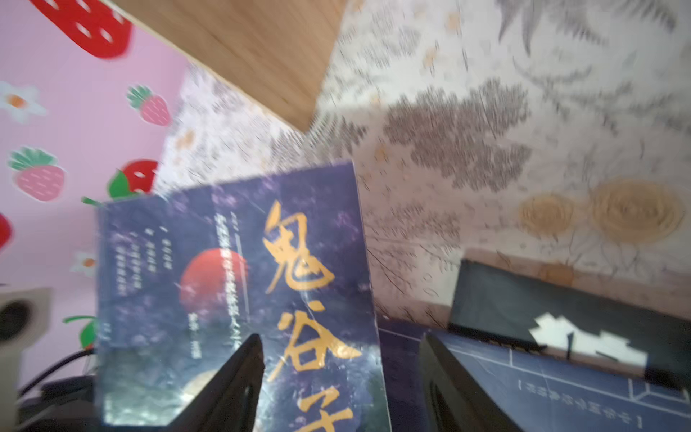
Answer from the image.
Prompt: Camera-to-spot at [545, 153] range?
[A] 12.5 inches
[B] 7.0 inches
Response: B

Prompt: Camera-to-blue portrait book located at [231, 280] range?
[A] 9.1 inches
[B] 5.0 inches
[C] 2.8 inches
Response: B

Prompt: Camera-to-spot at [618, 73] range?
[A] 6.4 inches
[B] 3.5 inches
Response: A

Prompt: Camera-to-spot at [325, 351] range?
[A] 4.7 inches
[B] 7.2 inches
Response: A

Prompt: Camera-to-spot at [606, 396] range?
[A] 7.1 inches
[B] 5.0 inches
Response: B

Prompt: Camera-to-spot at [59, 323] range?
[A] 95.8 inches
[B] 204.4 inches
[C] 44.9 inches
[D] 21.0 inches
Response: D

Prompt: The spot at [422, 14] further away than the spot at [63, 160]?
[A] Yes
[B] No
Response: B

Prompt: Estimate the distance that separates the spot at [545, 153] and the blue portrait book located at [231, 280].
[A] 8.9 inches
[B] 5.1 inches
Response: A

